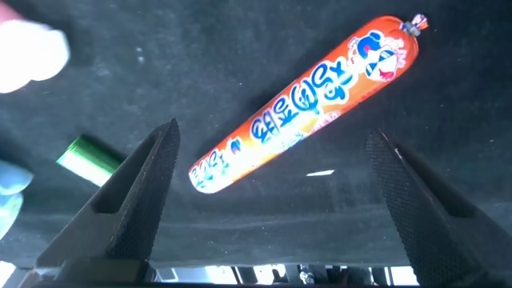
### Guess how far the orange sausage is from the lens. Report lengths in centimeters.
Somewhere near 10.5cm.

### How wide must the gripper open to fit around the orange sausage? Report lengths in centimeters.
Probably around 2.7cm.

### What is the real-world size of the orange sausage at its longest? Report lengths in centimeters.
Roughly 16.4cm.

